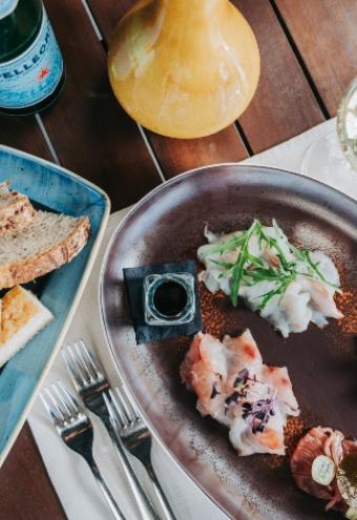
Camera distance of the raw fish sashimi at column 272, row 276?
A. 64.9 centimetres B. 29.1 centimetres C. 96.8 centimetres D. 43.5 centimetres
A

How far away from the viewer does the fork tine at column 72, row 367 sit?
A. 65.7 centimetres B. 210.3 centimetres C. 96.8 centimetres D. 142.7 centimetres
A

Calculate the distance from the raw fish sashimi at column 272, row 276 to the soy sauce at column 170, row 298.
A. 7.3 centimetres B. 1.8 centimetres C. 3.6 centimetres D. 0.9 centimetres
A

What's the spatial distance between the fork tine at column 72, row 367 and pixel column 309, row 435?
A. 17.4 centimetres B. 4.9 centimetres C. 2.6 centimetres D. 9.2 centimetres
A

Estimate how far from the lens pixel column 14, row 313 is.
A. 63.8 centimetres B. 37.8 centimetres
A

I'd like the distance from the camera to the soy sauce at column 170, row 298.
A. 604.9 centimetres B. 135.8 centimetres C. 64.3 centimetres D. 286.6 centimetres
C

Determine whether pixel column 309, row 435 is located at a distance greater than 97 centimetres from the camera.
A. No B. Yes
A

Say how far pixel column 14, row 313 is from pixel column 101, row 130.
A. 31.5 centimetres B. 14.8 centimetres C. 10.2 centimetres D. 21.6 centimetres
B

